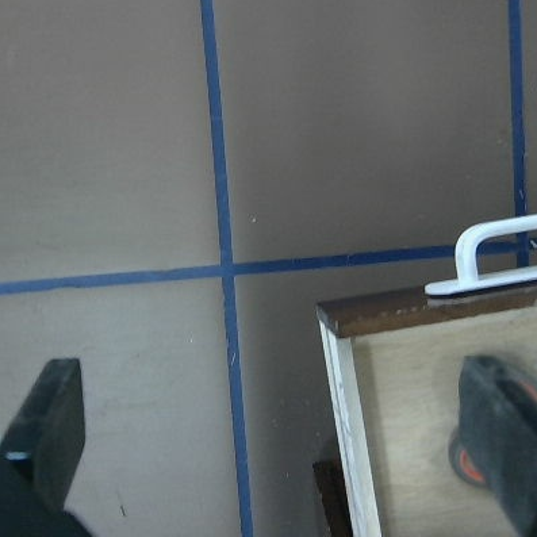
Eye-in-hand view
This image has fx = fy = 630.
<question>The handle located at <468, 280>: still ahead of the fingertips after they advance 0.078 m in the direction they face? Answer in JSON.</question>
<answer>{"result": true}</answer>
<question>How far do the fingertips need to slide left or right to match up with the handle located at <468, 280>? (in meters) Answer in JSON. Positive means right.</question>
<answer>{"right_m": 0.120}</answer>
